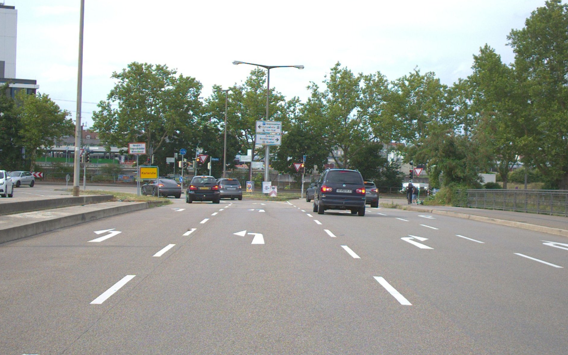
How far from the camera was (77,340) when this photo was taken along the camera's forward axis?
8.70 m

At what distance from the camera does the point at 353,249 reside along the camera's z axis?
18908 mm

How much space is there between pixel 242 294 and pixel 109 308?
71.8 inches

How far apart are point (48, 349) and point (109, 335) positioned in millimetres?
773

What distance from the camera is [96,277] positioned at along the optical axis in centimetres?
1348

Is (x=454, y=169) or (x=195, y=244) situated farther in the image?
(x=454, y=169)

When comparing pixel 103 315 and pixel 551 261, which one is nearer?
pixel 103 315

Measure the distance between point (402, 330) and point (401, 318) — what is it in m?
0.69

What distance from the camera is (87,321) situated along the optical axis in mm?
9757

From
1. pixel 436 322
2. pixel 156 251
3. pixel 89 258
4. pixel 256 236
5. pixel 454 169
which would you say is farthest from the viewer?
pixel 454 169

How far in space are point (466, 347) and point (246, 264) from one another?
22.8ft

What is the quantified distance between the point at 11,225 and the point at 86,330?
11.5 meters

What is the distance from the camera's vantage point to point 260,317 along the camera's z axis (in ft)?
33.1

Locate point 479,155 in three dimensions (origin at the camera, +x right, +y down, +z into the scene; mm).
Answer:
(12447, -1366, 65545)

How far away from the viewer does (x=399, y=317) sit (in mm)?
10320

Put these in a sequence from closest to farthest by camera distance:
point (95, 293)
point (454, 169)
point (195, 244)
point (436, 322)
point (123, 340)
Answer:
point (123, 340)
point (436, 322)
point (95, 293)
point (195, 244)
point (454, 169)

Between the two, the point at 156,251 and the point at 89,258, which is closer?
the point at 89,258

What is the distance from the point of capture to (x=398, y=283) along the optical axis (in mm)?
13509

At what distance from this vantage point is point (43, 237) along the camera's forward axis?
20865 millimetres

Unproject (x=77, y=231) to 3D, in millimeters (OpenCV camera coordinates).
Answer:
(-4574, 1180, 22766)

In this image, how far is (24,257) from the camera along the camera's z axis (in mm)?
16214

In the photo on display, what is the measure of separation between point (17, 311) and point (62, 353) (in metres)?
2.42

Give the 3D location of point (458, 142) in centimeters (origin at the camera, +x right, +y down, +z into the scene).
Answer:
(1141, -224, 6707)
